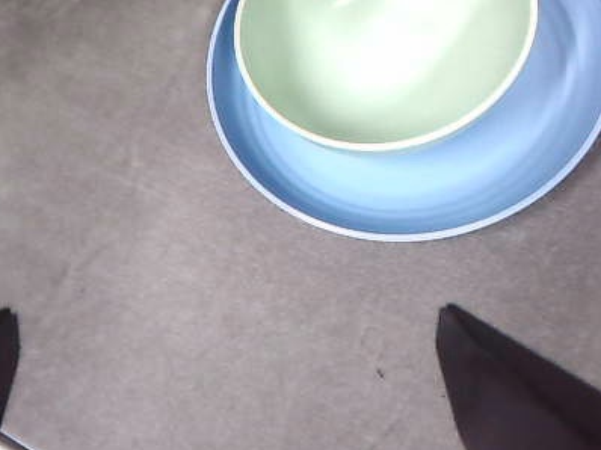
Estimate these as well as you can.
right or left: which way should the blue plate at x=452, y=186 be moved, in this photo, to come into line with the gripper?
Answer:
left
Which way should the gripper move sideways to get away from the pale mint-green round bowl at x=385, y=55, left or right?
Answer:
left
